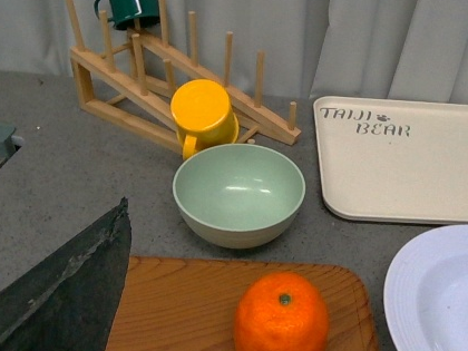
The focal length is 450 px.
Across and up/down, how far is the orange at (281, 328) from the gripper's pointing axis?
0.4 cm to the left; 19.7 cm down.
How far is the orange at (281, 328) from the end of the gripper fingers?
Roughly 23.2 cm.
